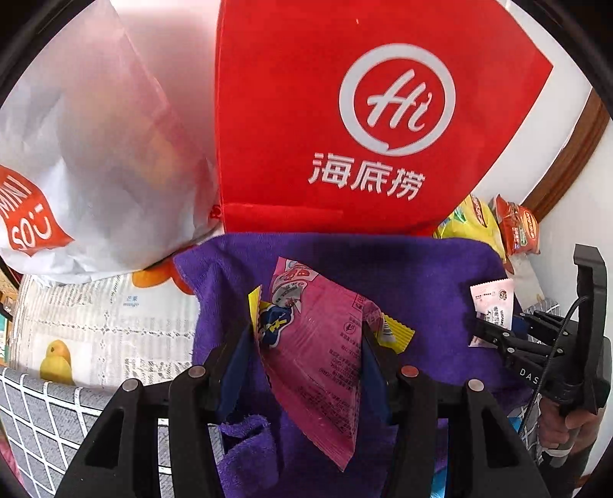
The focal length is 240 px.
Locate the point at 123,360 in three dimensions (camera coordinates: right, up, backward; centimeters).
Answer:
(-14.1, -7.5, -13.6)

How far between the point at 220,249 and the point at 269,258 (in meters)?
0.040

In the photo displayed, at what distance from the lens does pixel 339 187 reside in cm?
17.3

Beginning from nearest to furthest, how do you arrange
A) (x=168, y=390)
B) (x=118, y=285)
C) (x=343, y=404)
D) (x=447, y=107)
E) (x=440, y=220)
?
(x=168, y=390), (x=343, y=404), (x=447, y=107), (x=118, y=285), (x=440, y=220)

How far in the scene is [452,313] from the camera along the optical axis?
0.704ft

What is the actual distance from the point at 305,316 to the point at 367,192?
124 mm

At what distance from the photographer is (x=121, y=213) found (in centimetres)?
11.8

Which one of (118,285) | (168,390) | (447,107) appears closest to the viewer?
(168,390)

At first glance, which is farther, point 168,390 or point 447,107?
point 447,107

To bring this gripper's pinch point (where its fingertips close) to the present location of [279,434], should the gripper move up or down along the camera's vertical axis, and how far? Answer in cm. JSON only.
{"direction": "down", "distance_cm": 8.1}

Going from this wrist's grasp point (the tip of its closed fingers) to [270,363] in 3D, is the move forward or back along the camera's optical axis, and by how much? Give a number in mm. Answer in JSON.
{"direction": "back", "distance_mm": 31}

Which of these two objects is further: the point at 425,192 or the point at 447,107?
the point at 425,192

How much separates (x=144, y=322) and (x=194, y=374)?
0.423 ft

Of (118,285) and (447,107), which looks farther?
(118,285)

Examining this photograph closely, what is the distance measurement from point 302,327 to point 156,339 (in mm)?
132

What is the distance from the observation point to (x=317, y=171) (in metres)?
0.160

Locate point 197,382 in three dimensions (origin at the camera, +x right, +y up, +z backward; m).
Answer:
(-0.034, -0.038, -0.065)

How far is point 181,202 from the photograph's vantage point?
163 millimetres

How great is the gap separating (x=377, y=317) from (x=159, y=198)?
6.47 inches

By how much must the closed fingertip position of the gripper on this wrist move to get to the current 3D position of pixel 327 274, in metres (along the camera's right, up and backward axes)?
(0.023, 0.027, -0.074)

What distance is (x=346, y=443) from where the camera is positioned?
8.1 centimetres

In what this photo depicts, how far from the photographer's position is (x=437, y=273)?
23.3cm

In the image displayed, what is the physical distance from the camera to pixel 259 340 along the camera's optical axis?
10.6cm

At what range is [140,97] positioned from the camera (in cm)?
9.3

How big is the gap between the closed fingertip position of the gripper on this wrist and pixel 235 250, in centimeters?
8.1

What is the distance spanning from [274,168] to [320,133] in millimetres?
41

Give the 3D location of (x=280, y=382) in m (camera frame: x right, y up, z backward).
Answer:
(-0.010, -0.052, -0.095)
